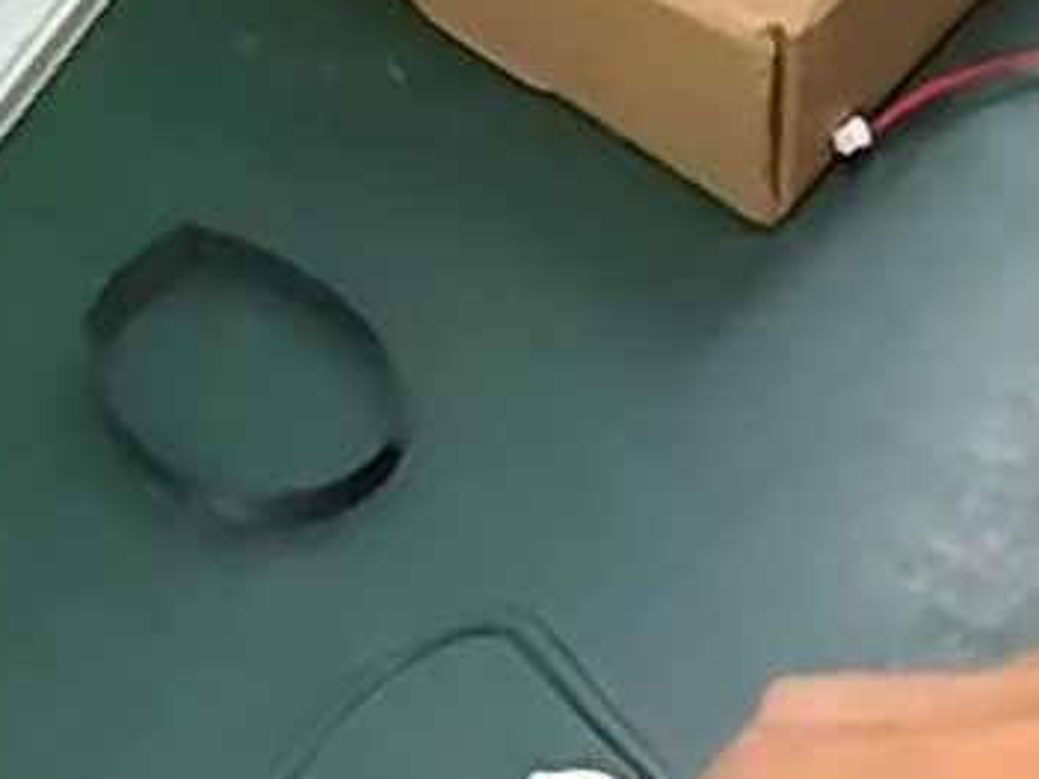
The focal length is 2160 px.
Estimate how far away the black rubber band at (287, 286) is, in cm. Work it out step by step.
Edges: (85, 375), (401, 377)
Real span ≈ 6.5 cm
Span in pixels = sqrt((401 - 85)^2 + (377 - 375)^2) = 316 px
Depth = focal length * real span / span in pixels = 2160 * 6.5 / 316 = 44.4 cm
